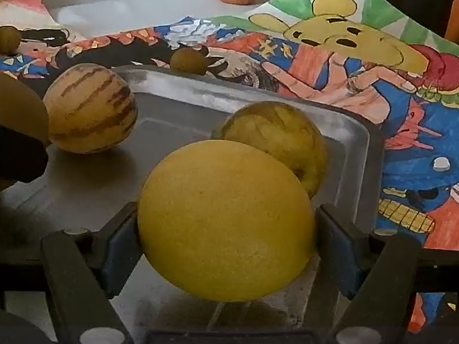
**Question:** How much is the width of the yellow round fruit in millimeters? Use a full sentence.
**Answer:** A gripper closing on the yellow round fruit needs an opening of about 51 millimetres.

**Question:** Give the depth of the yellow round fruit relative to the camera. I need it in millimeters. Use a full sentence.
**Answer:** The z-distance from the camera to the yellow round fruit is 114 millimetres.

